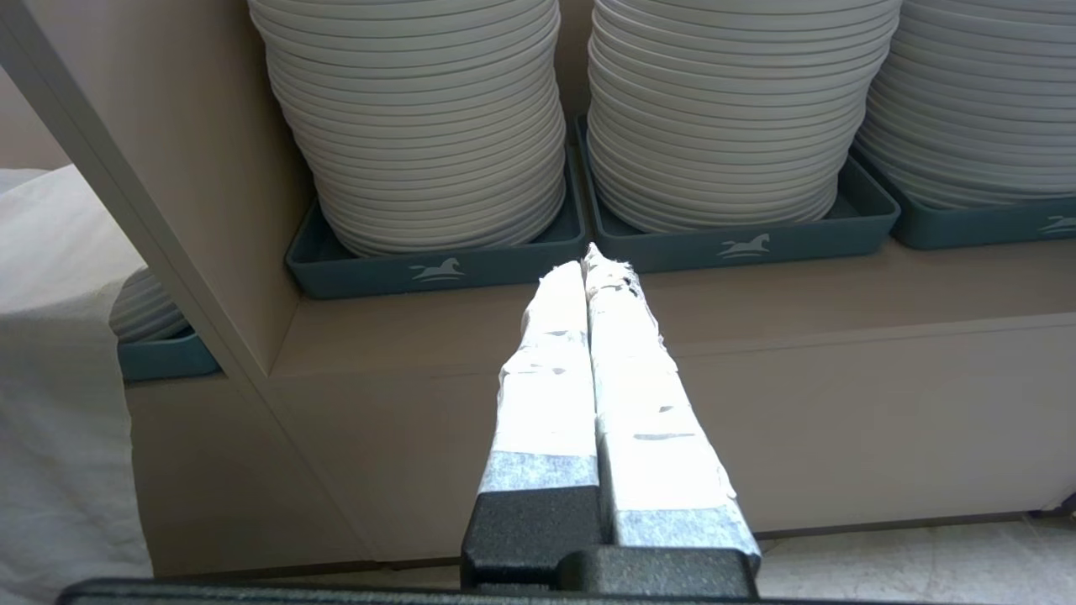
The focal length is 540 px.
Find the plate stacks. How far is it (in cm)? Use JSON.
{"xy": [436, 127], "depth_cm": 37.7}
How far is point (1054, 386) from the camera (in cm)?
43.6
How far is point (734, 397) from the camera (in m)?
0.426
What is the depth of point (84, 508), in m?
0.444
